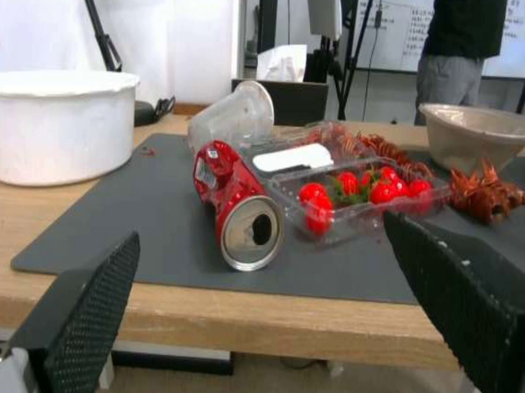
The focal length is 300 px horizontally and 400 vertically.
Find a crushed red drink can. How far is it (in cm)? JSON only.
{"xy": [248, 215], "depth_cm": 23.3}
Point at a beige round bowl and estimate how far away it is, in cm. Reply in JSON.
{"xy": [465, 134], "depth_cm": 44.1}
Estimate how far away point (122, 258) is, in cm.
10.3
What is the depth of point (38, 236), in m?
0.277
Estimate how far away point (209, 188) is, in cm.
31.1
